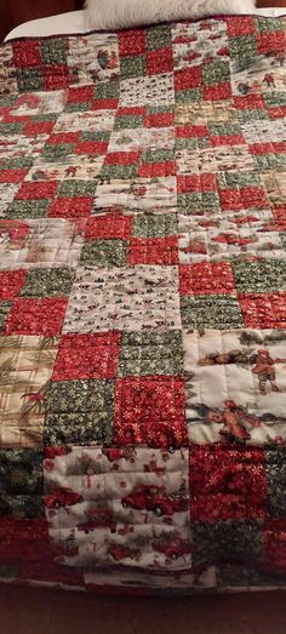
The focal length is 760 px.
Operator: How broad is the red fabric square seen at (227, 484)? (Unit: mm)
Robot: Just about 110 mm.
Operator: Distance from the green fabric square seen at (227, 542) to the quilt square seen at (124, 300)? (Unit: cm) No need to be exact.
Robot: Just about 47 cm.
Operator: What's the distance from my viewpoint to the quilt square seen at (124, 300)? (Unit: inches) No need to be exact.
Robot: It's about 55 in away.
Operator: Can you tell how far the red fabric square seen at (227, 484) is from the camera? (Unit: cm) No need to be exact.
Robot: The red fabric square seen at (227, 484) sits about 115 cm away.
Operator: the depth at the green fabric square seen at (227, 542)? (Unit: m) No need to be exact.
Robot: Depth: 1.18 m.
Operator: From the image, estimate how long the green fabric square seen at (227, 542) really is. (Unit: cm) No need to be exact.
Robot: I'd guess 10 cm.
